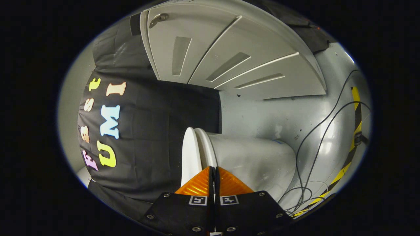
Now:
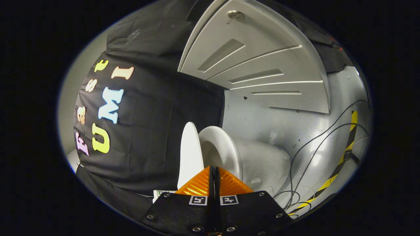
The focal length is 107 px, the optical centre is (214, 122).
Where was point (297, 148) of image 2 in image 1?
[300, 139]
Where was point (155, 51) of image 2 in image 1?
[142, 64]
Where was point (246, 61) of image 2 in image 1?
[205, 54]
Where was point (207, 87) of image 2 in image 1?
[200, 91]
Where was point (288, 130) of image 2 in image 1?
[287, 121]
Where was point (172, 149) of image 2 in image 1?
[175, 157]
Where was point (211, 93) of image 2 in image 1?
[206, 97]
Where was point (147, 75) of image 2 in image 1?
[139, 88]
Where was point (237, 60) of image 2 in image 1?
[197, 56]
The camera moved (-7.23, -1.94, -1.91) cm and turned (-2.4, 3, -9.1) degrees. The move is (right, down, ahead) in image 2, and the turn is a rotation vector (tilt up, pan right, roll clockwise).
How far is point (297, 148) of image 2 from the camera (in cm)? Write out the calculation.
In image 1: (300, 139)
Lens distortion: too large to triangulate
Depth: about 45.8 cm
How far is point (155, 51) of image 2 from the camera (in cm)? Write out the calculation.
In image 1: (142, 64)
Lens distortion: too large to triangulate
Depth: about 69.3 cm
